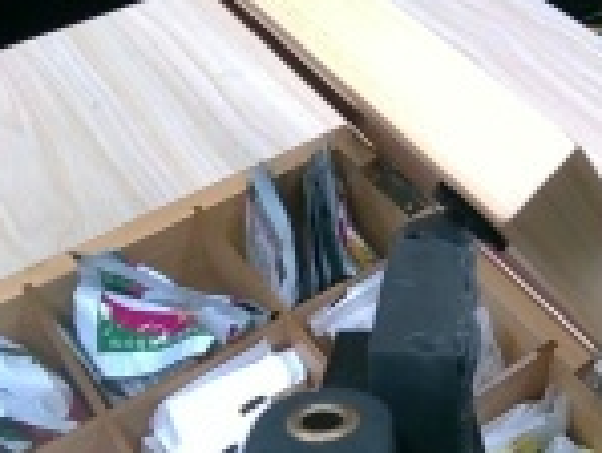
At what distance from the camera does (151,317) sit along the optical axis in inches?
13.58

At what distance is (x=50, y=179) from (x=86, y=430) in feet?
0.756

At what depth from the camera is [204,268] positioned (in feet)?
1.265

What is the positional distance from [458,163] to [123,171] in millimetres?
429

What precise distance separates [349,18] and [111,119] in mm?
433

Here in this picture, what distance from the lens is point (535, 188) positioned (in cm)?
8.9

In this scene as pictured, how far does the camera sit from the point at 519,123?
0.311ft

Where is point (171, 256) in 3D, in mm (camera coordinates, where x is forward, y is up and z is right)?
(377, -12, -51)

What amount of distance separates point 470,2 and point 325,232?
31.9 cm

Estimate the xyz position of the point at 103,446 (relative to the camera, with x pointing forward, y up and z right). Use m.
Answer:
(0.317, -0.075, -0.065)

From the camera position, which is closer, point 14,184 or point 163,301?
point 163,301

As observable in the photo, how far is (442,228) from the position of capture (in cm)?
10.1

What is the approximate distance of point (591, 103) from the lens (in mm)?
519

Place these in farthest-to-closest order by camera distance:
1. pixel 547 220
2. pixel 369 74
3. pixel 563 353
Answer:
pixel 563 353 → pixel 369 74 → pixel 547 220

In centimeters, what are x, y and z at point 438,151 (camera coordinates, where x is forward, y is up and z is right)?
(9.6, 0.8, 1.5)

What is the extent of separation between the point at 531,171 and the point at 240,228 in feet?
0.974

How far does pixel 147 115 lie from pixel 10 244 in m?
0.114

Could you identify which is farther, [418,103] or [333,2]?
[333,2]

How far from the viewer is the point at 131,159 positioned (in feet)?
1.689

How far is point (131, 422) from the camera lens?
31.5 cm

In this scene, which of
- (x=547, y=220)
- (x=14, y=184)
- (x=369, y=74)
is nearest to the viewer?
(x=547, y=220)

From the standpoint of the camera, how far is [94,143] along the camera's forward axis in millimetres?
529

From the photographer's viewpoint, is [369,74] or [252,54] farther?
[252,54]
